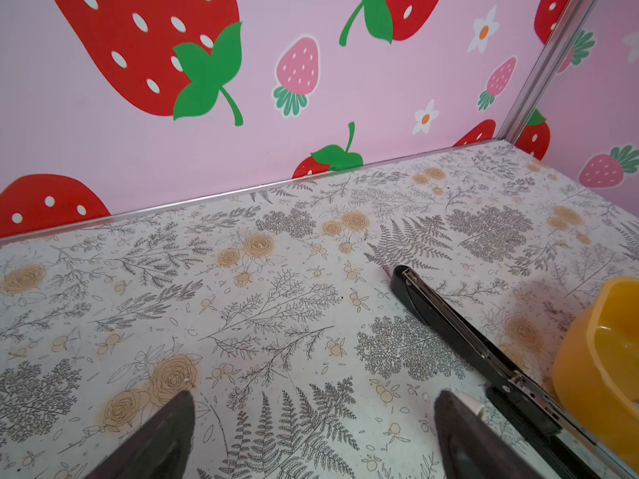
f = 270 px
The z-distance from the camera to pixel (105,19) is 0.28 m.
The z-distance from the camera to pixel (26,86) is 0.29 m.
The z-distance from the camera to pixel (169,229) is 0.36 m.
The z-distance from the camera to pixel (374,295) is 0.32 m.
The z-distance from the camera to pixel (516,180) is 0.52 m.
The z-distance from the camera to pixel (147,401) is 0.23 m.
